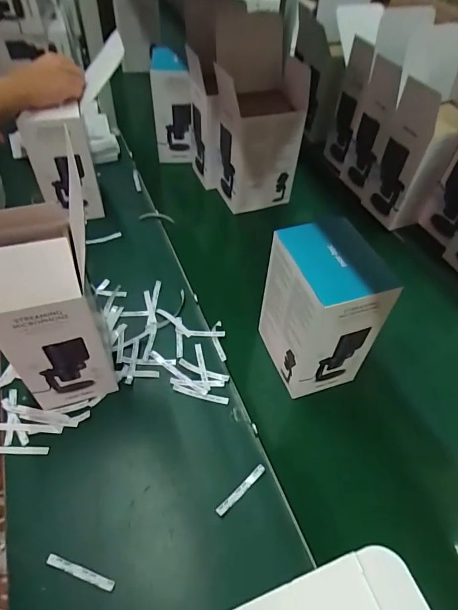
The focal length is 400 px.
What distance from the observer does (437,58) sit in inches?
31.28

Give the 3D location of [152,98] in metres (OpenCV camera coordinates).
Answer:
(-0.190, -0.517, 0.997)

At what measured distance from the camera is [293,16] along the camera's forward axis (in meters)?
1.112

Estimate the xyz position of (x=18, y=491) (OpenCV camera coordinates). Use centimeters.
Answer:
(-28.5, 25.4, 54.1)

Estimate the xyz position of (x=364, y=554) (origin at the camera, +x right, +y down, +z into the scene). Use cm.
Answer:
(8.3, 15.2, 24.3)

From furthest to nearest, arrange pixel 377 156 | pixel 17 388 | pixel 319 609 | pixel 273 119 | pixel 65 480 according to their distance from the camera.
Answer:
pixel 377 156 → pixel 273 119 → pixel 17 388 → pixel 65 480 → pixel 319 609

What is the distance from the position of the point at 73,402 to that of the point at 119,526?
0.194 meters

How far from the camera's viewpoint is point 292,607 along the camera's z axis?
0.256m

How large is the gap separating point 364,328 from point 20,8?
1.071 m

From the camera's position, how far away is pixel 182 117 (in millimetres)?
985

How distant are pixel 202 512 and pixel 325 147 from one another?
1.000 meters

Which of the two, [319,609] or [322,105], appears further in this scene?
[322,105]

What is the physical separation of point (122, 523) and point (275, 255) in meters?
0.416

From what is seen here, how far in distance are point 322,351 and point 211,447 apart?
0.216 meters

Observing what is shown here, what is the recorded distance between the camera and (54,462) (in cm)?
56.3

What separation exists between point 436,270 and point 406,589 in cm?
84.3

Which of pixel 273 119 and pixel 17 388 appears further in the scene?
pixel 273 119

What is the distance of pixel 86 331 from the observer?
501 millimetres

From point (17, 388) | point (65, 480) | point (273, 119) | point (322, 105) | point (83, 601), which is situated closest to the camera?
point (83, 601)

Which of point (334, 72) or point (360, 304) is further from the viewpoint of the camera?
point (334, 72)

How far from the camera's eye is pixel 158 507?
53.1 cm

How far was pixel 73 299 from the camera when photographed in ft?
1.491

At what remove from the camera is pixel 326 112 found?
1.072m
